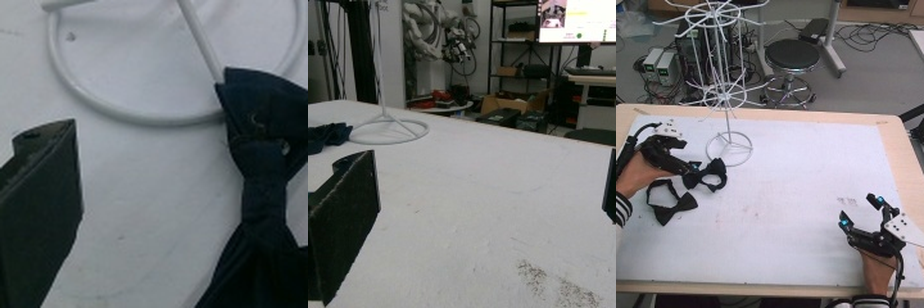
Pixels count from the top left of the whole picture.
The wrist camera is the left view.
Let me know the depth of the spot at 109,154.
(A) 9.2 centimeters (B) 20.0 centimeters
(B) 20.0 centimeters

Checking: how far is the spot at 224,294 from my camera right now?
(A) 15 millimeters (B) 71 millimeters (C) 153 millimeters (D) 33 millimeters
(C) 153 millimeters

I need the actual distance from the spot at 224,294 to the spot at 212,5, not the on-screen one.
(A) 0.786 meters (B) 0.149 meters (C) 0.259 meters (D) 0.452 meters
(B) 0.149 meters

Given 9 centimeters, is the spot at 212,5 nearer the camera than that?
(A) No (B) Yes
(A) No

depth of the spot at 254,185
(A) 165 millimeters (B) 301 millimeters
(A) 165 millimeters

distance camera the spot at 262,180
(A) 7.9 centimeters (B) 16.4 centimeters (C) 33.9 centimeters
(B) 16.4 centimeters

